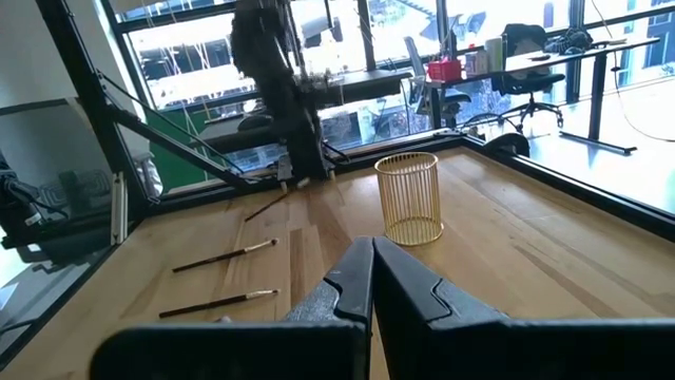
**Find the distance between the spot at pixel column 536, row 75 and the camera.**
around 3.165 metres

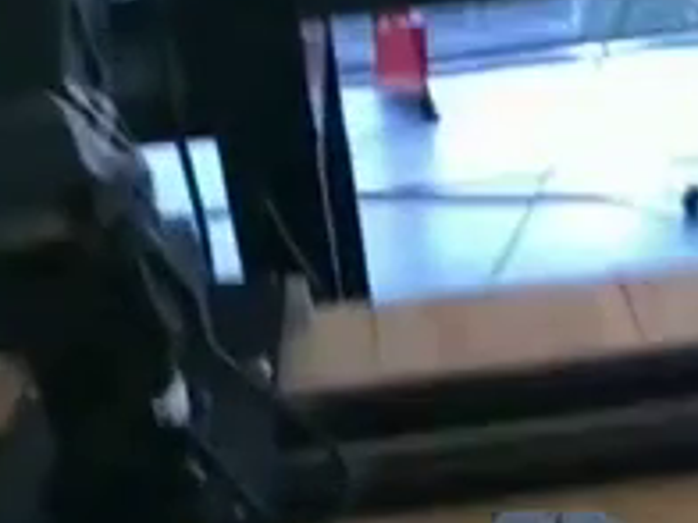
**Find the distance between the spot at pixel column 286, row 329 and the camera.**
around 0.593 metres

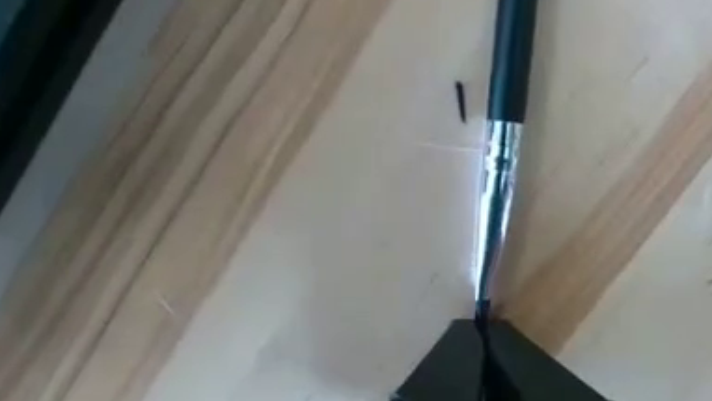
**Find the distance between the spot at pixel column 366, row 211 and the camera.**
around 0.091 metres

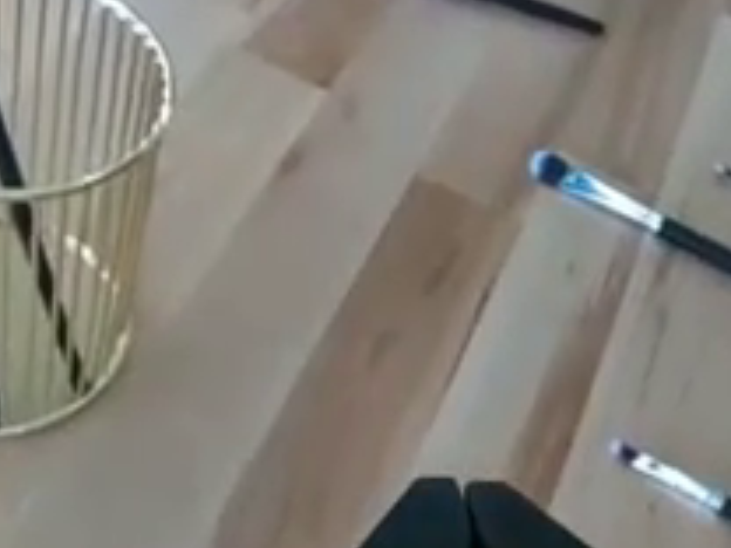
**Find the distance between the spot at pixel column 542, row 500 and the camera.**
around 0.355 metres

